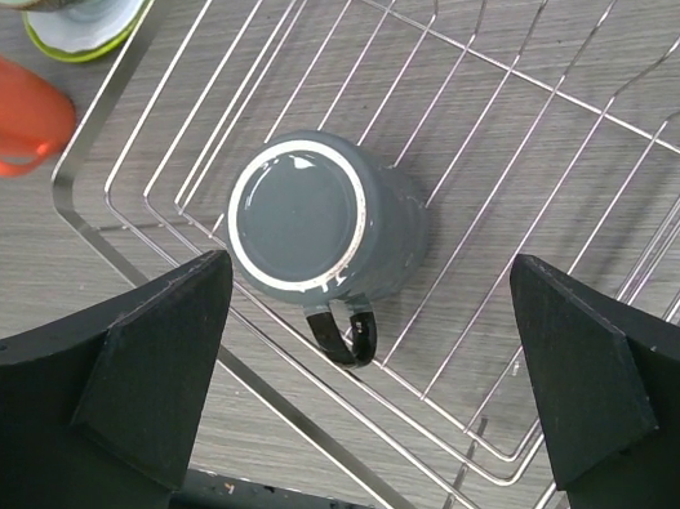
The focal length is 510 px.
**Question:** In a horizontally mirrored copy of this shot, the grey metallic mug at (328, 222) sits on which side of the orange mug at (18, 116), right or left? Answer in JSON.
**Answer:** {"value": "left"}

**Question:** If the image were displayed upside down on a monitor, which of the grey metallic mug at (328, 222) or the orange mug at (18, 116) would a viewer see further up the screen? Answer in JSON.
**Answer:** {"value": "the grey metallic mug"}

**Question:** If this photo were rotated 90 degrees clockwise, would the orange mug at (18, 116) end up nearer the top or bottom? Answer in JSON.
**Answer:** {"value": "top"}

